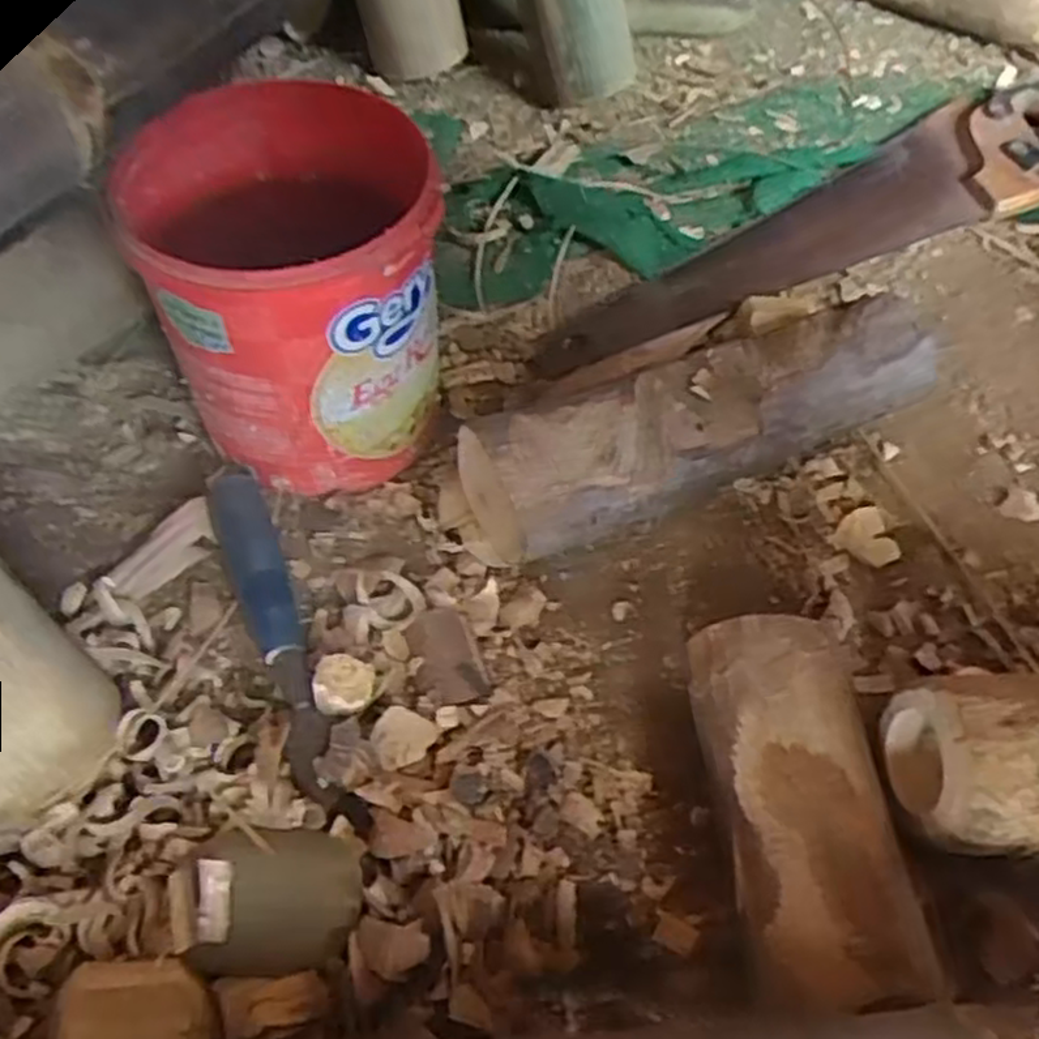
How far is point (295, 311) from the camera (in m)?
0.408
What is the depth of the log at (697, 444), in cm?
50.7
